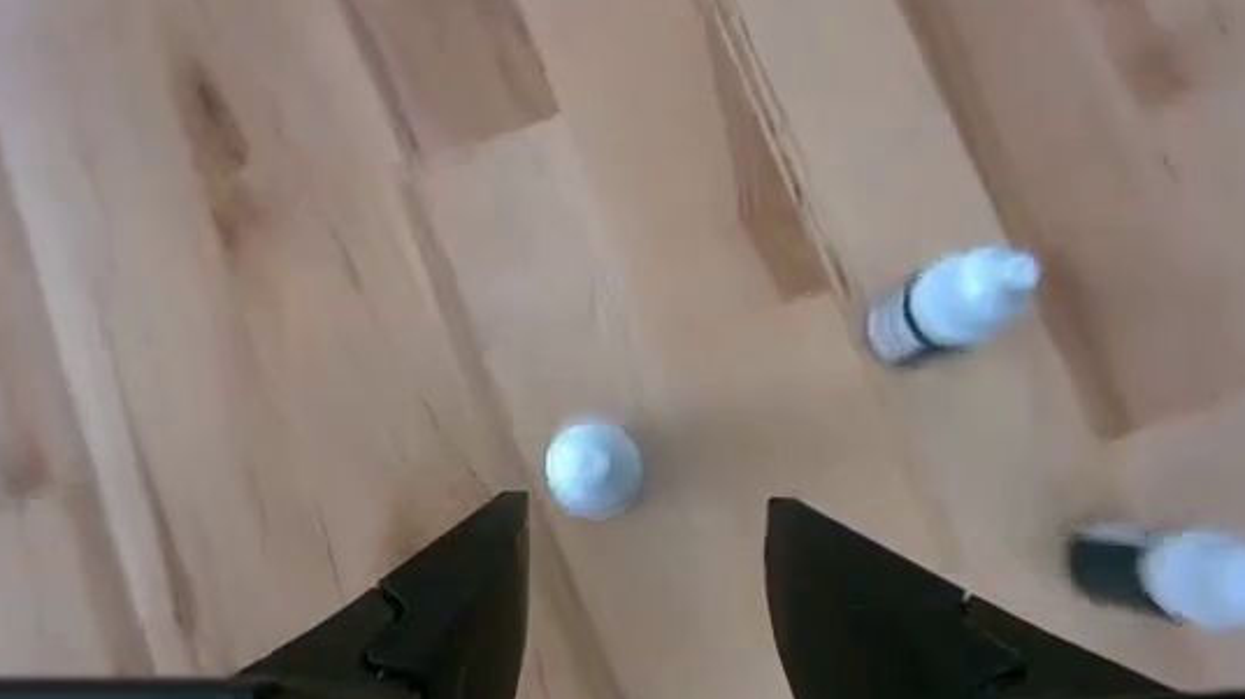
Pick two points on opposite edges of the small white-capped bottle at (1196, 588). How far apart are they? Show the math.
True span: about 1.7 cm
Opposite edges: (1194, 622), (1201, 530)
Apparent span = sqrt((1201 - 1194)^2 + (622 - 530)^2) = 92 px
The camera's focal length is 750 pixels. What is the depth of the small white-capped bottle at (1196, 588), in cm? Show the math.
Depth = focal length * true span / apparent span = 750 * 1.7 / 92 = 13.9 cm
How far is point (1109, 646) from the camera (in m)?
0.166
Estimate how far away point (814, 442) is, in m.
0.173
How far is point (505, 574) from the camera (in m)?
0.082
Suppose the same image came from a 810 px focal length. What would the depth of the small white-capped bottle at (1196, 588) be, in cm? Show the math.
Depth = focal length * true span / apparent span = 810 * 1.7 / 92 = 15.0 cm
